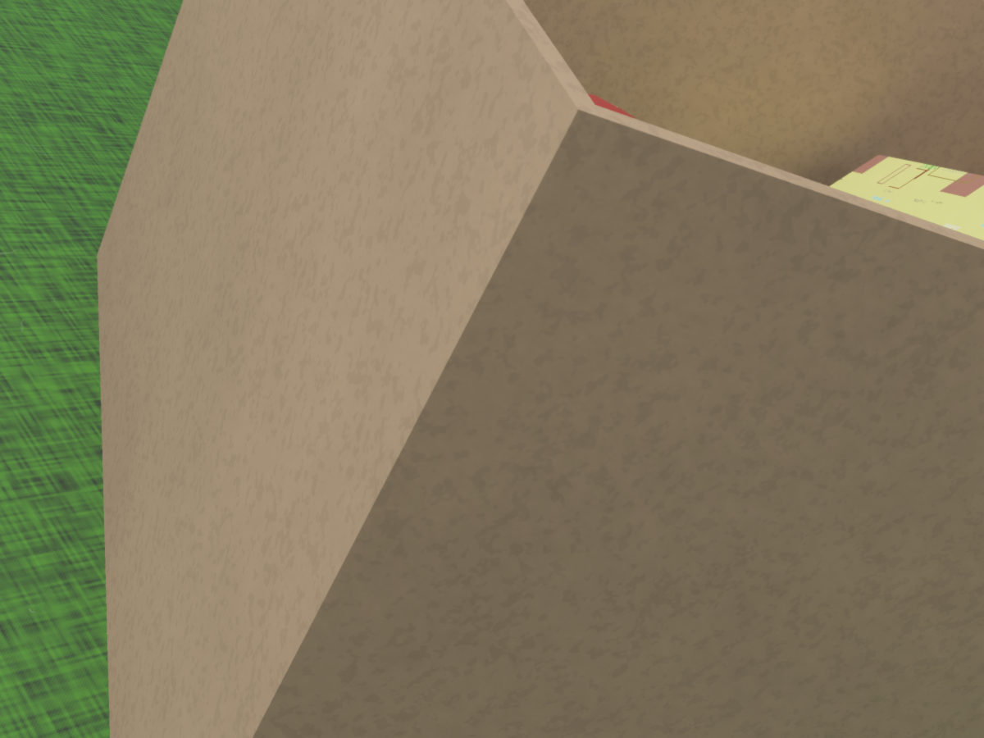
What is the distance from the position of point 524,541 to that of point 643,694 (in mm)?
56

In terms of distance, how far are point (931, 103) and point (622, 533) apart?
15.57 inches

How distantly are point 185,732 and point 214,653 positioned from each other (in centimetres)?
2.1

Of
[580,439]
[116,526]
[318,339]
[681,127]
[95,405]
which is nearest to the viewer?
[580,439]

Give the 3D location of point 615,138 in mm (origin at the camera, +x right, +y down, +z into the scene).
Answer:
(17, -32, 179)

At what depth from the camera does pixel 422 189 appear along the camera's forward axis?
0.719ft

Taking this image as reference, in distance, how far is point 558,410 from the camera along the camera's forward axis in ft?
0.68

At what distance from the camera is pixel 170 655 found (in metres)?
0.30

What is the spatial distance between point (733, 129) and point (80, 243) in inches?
10.57

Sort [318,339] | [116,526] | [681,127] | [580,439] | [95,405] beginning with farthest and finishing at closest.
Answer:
[681,127] → [95,405] → [116,526] → [318,339] → [580,439]

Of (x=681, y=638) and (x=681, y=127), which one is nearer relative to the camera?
(x=681, y=638)

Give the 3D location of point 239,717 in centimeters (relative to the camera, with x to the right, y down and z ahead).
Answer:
(-4.8, 6.6, 24.7)

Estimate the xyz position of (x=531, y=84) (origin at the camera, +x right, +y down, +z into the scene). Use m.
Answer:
(0.006, -0.042, 0.190)

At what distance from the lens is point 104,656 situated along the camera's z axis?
35.2 cm

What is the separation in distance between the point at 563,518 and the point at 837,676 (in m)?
0.09

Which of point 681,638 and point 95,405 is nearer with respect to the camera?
point 681,638

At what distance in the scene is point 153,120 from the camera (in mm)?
458

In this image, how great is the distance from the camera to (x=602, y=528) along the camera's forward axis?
22.7 cm

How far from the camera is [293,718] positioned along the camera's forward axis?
0.779ft

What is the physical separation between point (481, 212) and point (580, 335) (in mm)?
24

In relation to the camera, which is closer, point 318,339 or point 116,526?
point 318,339

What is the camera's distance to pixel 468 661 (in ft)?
0.79

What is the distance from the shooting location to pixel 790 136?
0.55m
